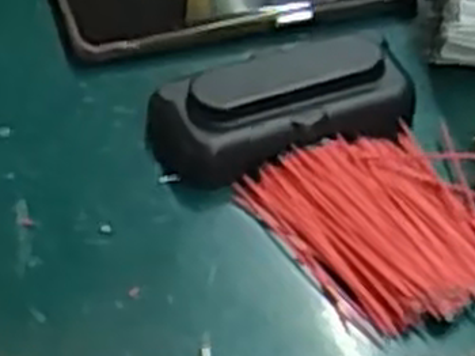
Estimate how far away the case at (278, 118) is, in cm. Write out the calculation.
Opposite edges: (149, 149), (404, 69)
True size ≈ 11.1 cm
Size in pixels = sqrt((404 - 149)^2 + (149 - 69)^2) = 267 px
Focal length ≈ 1070 px
Distance from the camera = focal length * true size / size in pixels = 1070 * 11.1 / 267 = 44.5 cm
